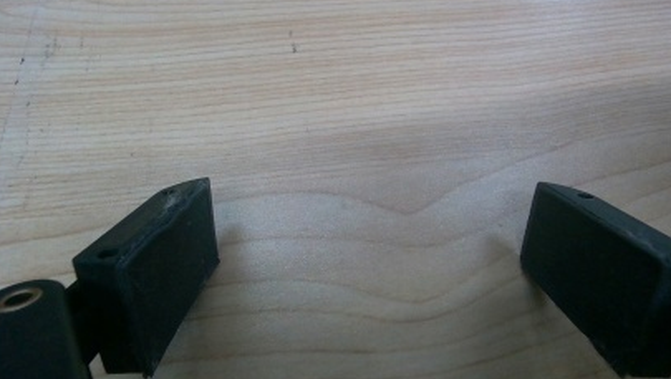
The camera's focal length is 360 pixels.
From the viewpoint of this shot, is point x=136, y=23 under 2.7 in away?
No

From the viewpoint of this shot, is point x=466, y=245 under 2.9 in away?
No

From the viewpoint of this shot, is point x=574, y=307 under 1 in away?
No

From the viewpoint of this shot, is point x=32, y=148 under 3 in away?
No

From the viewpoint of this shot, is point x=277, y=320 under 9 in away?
Yes

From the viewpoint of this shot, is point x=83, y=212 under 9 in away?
Yes

